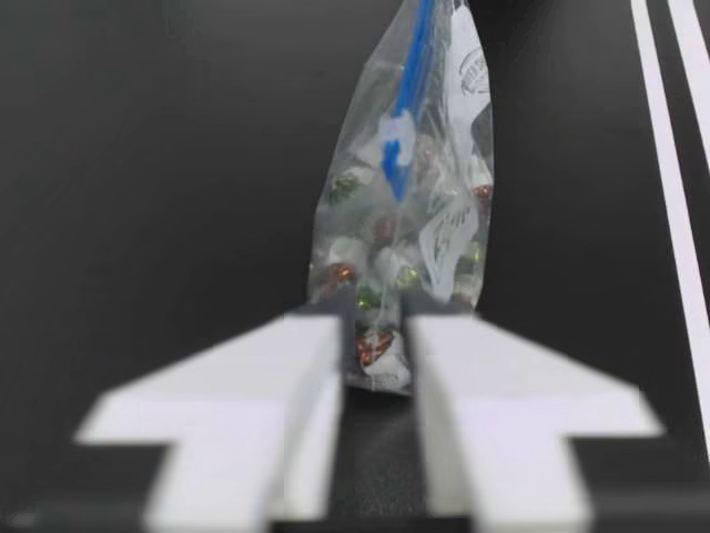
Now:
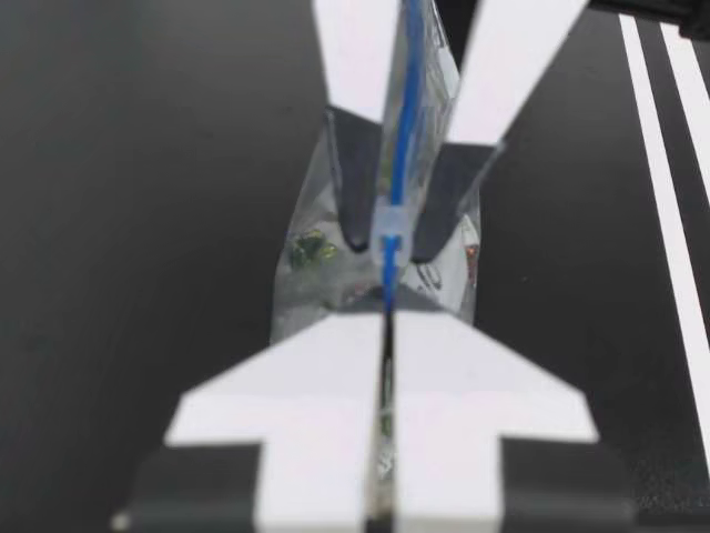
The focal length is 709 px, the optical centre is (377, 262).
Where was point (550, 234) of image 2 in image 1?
[560, 185]
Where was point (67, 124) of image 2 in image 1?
[123, 85]
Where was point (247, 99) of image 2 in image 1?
[285, 64]
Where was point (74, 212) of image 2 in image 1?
[133, 161]
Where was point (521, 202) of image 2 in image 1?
[534, 157]
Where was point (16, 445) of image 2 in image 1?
[92, 353]
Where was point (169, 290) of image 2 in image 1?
[219, 228]
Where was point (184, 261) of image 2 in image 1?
[232, 203]
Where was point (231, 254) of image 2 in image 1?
[273, 198]
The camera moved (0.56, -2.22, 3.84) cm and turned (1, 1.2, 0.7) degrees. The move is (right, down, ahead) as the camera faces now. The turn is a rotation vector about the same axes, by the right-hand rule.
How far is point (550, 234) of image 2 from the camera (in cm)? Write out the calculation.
Same point in image 1: (560, 185)
Lens distortion: small
With the camera's turn undone = (560, 185) rotated by (-1, -1.2, -0.7) degrees = (543, 196)
Parallax in y = 196 - 234 = -38 px
Pixels from centre = 196 - 262 = -66 px
Depth = (focal length * move down - pixels from centre * move ahead) / parallax = (709 * (-2.22) - (-66) * 3.84) / (-38) = (-1573.98 - (-253.44)) / (-38) = -1320.54 / (-38) = 34.8 cm
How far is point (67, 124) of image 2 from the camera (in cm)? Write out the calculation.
Same point in image 1: (123, 85)
Lens distortion: small
With the camera's turn undone = (123, 85) rotated by (-1, -1.2, -0.7) degrees = (105, 100)
Parallax in x = 105 - 67 = 38 px
Pixels from centre = 105 - 377 = -272 px
Depth = (focal length * move right - pixels from centre * move ahead) / parallax = (709 * 0.56 - (-272) * 3.84) / 38 = (397.04 - (-1044.48)) / 38 = 1441.52 / 38 = 37.9 cm
